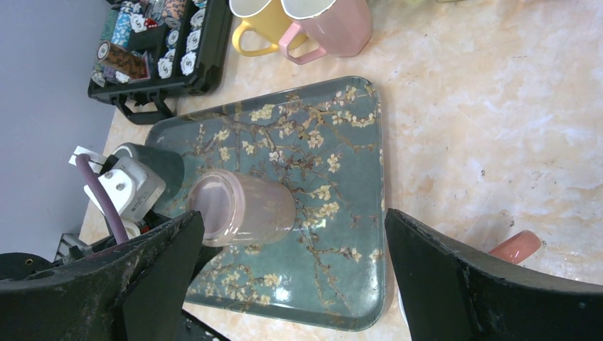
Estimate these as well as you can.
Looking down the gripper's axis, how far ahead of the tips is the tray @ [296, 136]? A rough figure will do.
approximately 0.24 m

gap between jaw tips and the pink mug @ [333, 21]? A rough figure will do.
approximately 0.26 m

